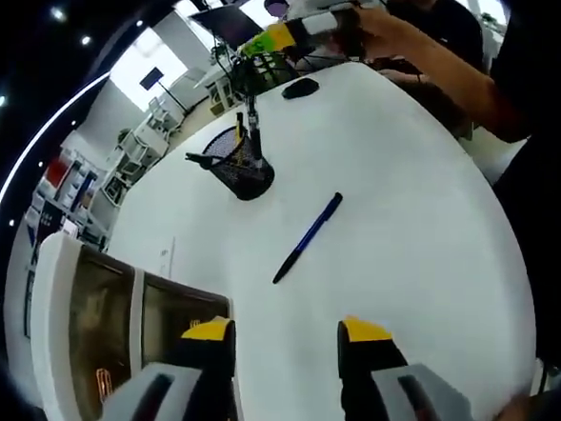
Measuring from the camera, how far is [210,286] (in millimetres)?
288

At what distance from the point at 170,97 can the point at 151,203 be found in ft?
14.708

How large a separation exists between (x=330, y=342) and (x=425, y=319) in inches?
4.18

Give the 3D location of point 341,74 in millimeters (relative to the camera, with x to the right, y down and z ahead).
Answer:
(165, -386, 452)

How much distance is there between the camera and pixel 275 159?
36.5cm

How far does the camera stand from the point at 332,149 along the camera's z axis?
31.6cm

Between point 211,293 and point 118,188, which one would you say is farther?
point 118,188

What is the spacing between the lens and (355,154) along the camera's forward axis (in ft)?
0.946

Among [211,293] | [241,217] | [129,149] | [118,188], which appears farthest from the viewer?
[118,188]

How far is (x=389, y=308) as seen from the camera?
0.168 meters

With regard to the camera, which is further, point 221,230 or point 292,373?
point 221,230

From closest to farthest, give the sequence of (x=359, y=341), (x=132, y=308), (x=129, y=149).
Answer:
(x=359, y=341) < (x=132, y=308) < (x=129, y=149)

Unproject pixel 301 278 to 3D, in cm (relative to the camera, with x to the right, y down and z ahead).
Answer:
(2.5, 8.2, 23.1)

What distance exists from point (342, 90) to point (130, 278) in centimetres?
52.3

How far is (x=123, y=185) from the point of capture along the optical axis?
2.983m

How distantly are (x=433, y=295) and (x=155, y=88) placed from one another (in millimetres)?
5231

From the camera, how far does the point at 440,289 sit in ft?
0.489

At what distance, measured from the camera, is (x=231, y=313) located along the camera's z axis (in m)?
0.243

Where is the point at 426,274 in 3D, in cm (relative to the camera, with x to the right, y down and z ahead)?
(15.5, 6.5, 16.5)

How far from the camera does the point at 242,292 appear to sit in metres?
0.257

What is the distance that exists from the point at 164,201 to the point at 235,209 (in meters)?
0.312

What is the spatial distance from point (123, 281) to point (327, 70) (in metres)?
0.676

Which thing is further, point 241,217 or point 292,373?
point 241,217
